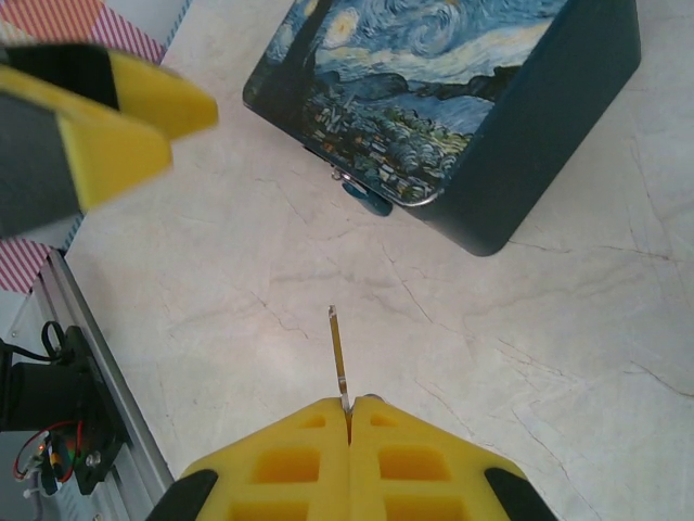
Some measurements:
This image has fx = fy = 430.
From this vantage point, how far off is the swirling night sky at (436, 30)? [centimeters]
18.1 centimeters
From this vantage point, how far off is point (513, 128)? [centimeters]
16.3 centimeters
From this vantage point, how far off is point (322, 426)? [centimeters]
8.0 centimeters
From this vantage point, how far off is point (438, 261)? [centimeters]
23.5 centimeters
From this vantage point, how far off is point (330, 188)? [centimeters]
30.5 centimeters
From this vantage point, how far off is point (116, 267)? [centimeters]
49.0 centimeters
